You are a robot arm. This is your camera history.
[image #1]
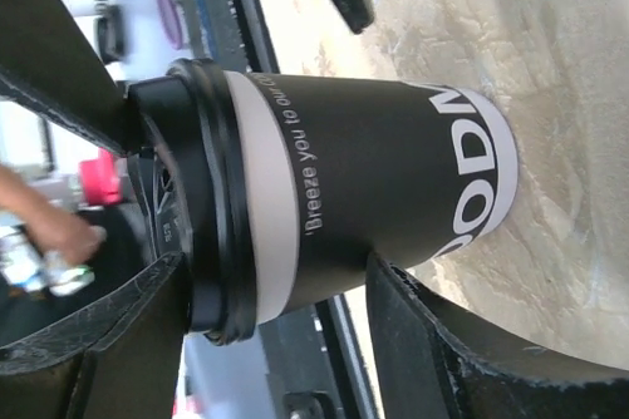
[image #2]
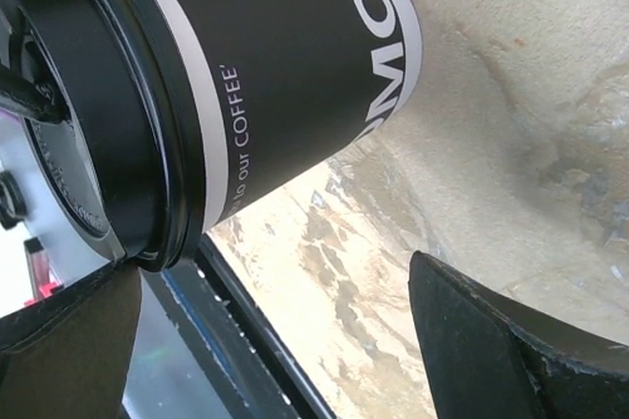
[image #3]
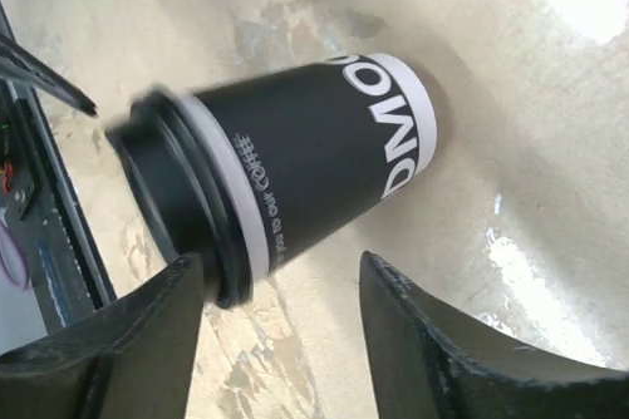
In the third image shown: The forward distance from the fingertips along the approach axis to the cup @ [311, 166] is 4cm.
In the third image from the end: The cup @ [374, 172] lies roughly 4cm from the fingertips.
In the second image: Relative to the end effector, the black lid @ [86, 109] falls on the left.
